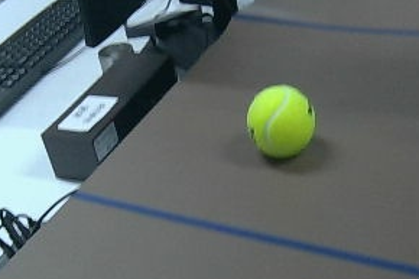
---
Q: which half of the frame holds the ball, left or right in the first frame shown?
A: right
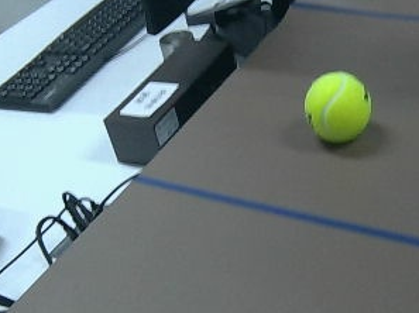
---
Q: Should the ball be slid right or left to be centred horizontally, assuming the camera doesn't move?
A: left
